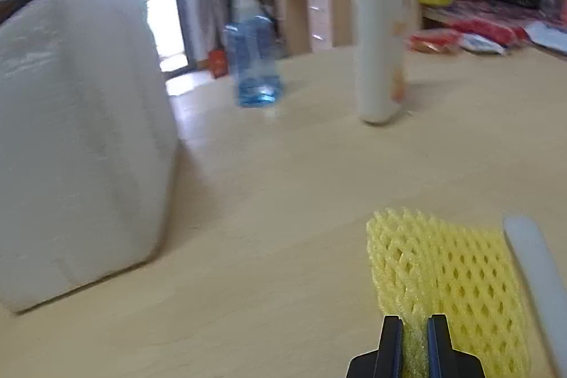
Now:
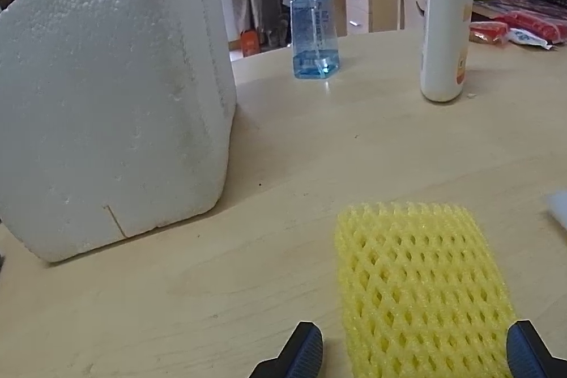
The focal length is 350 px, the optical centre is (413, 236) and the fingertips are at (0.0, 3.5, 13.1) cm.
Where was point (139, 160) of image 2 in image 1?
[77, 217]
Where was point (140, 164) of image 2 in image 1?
[79, 220]
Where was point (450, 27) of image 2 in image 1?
[380, 45]
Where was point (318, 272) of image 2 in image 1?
[242, 318]
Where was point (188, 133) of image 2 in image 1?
[116, 190]
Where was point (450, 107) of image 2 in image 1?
[388, 128]
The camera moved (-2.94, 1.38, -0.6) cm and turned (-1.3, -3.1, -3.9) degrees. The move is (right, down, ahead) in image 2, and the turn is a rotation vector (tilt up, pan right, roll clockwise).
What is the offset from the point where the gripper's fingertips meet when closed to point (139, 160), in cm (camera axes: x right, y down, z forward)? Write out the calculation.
Match in image 1: (77, 217)
Lens distortion: too large to triangulate
Depth ≈ 13.3 cm
Right of the camera ≈ -13.8 cm
Down from the camera ≈ -3.8 cm
From the fingertips = (right, down, depth) − fingertips = (-13.8, -3.8, 13.3) − (0.0, 3.5, 13.1) = (-13.8, -7.3, 0.2) cm
Between the fingers? no
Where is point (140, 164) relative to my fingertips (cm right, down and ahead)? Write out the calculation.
Match in image 1: (79, 220)
Lens distortion: too large to triangulate
Depth ≈ 13.5 cm
Right of the camera ≈ -13.9 cm
Down from the camera ≈ -3.7 cm
From the fingertips = (right, down, depth) − fingertips = (-13.9, -3.7, 13.5) − (0.0, 3.5, 13.1) = (-13.9, -7.2, 0.4) cm
Between the fingers? no
